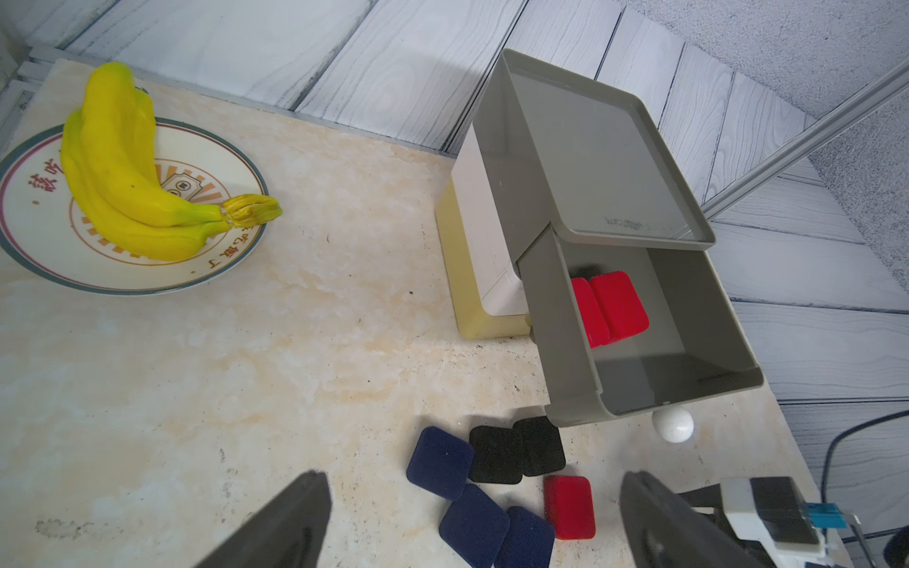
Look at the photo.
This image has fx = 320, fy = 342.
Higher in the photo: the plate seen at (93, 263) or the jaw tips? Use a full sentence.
In the photo, the plate seen at (93, 263) appears higher than the jaw tips.
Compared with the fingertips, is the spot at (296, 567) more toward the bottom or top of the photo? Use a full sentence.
The spot at (296, 567) is nearer the bottom of the photo than the fingertips.
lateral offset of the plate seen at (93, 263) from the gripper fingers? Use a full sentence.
The off-center distance of the plate from the gripper centerline is 33 centimetres left.
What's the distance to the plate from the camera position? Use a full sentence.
Relative to the camera, the plate sits at a depth of 28 centimetres.
